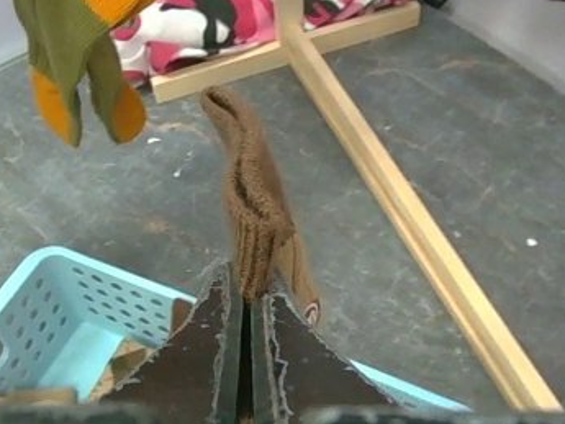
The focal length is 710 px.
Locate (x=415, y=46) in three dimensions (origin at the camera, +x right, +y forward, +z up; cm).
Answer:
(12.8, 68.9, 16.1)

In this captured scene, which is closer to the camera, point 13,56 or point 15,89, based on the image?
point 15,89

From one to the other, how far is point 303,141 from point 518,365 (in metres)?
0.269

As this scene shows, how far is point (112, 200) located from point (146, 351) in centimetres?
16.1

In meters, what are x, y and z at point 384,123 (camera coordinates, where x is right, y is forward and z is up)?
(0.089, 0.629, 0.079)

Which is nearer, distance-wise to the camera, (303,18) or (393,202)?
(393,202)

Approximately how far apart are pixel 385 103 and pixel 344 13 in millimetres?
107

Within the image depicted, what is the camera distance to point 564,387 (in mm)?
472

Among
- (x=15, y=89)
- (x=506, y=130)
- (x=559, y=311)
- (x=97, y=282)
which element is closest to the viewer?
(x=97, y=282)

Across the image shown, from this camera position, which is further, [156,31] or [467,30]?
[467,30]

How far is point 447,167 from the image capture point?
0.593 metres

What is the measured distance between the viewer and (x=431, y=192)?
57.8 centimetres

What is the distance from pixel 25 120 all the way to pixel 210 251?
23.8 centimetres

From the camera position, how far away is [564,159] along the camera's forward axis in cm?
59.3

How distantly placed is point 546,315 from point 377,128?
21.5 cm

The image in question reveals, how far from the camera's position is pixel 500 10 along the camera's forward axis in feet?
2.229

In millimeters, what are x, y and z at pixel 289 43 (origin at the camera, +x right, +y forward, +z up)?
(6, 652, 156)

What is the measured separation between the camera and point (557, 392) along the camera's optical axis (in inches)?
18.51

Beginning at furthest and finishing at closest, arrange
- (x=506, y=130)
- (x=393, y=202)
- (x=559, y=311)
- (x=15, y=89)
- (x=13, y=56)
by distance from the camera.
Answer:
(x=13, y=56) > (x=15, y=89) > (x=506, y=130) > (x=393, y=202) > (x=559, y=311)

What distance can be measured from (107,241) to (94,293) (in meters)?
0.096

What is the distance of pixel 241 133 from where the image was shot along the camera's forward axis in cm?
14.6

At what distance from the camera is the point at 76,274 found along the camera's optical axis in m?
0.459

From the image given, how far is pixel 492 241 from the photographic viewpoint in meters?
0.547
